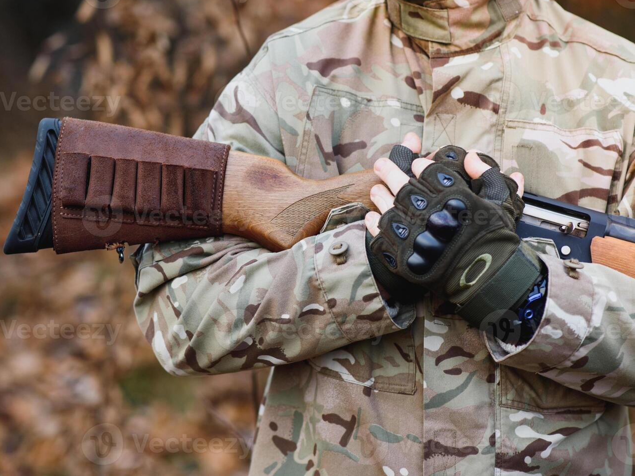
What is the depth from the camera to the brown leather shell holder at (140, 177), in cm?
244.5
